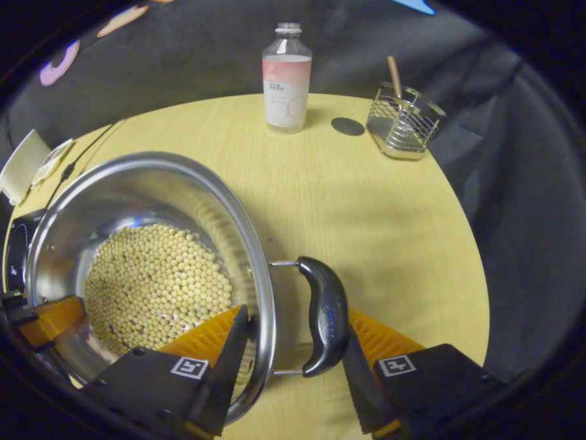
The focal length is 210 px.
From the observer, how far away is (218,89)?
0.34 meters

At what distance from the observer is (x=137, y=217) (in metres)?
0.18

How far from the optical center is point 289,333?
0.499 ft

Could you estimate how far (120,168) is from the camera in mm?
135

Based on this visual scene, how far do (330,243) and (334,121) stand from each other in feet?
0.79

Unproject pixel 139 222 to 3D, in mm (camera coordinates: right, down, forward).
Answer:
(-169, 2, 185)

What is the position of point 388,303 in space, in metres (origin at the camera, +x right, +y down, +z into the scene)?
(0.087, 0.086, 0.163)

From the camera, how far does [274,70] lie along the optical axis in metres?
0.20

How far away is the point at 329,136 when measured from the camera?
28.3 centimetres

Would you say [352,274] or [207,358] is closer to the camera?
[207,358]

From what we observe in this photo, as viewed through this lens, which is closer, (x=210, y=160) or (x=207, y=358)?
(x=207, y=358)

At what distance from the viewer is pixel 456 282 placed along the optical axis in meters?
0.17

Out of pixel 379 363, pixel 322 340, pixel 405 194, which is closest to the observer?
pixel 379 363

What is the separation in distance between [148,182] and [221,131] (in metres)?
0.18

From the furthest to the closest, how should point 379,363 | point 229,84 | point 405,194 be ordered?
point 229,84 → point 405,194 → point 379,363

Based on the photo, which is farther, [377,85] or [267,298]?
[377,85]

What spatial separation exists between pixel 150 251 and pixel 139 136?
0.899 ft

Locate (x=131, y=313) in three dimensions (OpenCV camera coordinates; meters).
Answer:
(-0.161, 0.104, 0.142)

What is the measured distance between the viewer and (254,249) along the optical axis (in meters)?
0.12

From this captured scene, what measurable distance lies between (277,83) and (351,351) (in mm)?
304

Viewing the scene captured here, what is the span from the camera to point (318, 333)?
0.10 m

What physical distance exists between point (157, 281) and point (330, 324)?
16.6 centimetres

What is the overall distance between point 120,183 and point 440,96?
2.154ft
